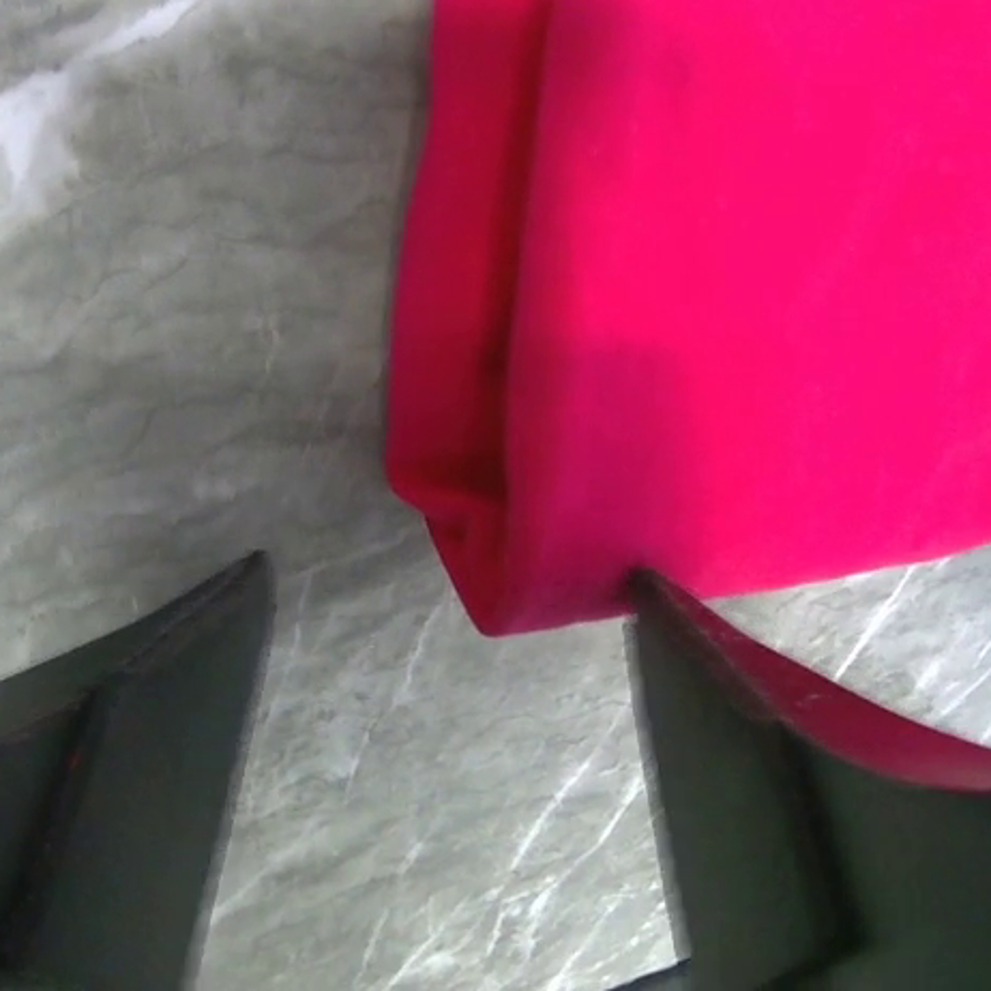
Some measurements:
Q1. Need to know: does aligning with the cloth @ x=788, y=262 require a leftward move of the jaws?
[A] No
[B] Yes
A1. [A] No

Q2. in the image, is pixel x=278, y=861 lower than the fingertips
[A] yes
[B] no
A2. [A] yes

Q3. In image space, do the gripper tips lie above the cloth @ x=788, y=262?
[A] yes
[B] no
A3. [B] no

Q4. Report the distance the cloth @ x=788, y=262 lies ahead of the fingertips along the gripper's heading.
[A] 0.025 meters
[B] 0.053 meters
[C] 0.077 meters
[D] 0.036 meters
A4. [B] 0.053 meters

